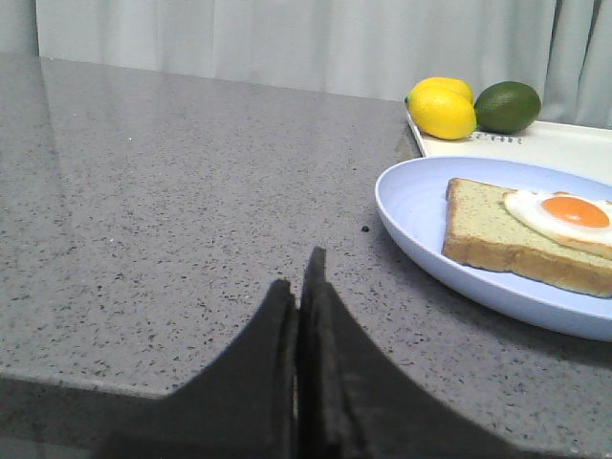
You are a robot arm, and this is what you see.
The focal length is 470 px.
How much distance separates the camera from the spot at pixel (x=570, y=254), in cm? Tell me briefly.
The spot at pixel (x=570, y=254) lies at roughly 28.2 cm from the camera.
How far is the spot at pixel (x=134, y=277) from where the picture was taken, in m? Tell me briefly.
The z-distance from the camera to the spot at pixel (x=134, y=277) is 0.258 m.
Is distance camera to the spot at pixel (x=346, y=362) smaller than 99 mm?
Yes
